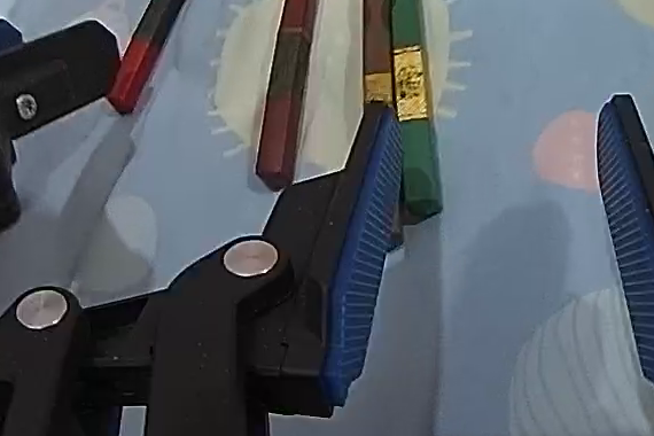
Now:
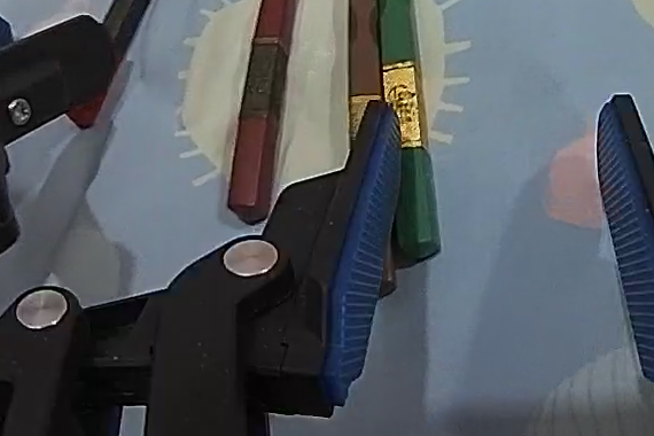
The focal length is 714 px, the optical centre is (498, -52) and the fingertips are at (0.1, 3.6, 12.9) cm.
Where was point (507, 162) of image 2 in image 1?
[504, 133]
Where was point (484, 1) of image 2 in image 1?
out of view
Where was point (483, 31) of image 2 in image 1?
[483, 22]
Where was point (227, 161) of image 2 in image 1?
[255, 135]
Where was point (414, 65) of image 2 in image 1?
[422, 50]
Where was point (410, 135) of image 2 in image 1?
[417, 108]
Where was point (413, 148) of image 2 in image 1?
[420, 120]
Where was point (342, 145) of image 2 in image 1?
[350, 135]
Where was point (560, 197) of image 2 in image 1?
[550, 161]
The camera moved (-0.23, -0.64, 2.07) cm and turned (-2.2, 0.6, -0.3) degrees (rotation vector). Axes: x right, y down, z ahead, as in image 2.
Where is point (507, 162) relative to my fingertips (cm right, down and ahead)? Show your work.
Same point in image 1: (504, 133)
Lens distortion: small
With the camera's turn undone = (504, 133) rotated by (2.2, -0.6, 0.3) degrees = (496, 104)
Disparity in y = 104 − 162 = -58 px
Pixels from centre = 104 − (-52) = 156 px
Depth = (focal length × move down − pixels from centre × move ahead) / disparity = (714 × (-0.64) − 156 × 2.07) / (-58) = (-456.96 − 322.92) / (-58) = -779.88 / (-58) = 13.4 cm
Right of the camera ≈ 0.2 cm
Down from the camera ≈ 4.2 cm
Offset = (right, down, depth) − fingertips = (0.2, 4.2, 13.4) − (0.1, 3.6, 12.9) = (0.1, 0.6, 0.5) cm
If I closed now, would that point be between the fingertips? yes
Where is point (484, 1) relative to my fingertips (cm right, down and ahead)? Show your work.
Same point in image 1: out of view, so can't triangulate
Depth ≈ 15.7 cm
Right of the camera = (x − centre x) × depth / focal length = (484 − 498) × 15.7 / 714 = -0.3 cm
Down from the camera = (y − centre y) × depth / focal length = (1 − (-52)) × 15.7 / 714 = 1.2 cm
Offset = (right, down, depth) − fingertips = (-0.3, 1.2, 15.7) − (0.1, 3.6, 12.9) = (-0.4, -2.4, 2.8) cm
If I closed now, would that point be between the fingertips? no
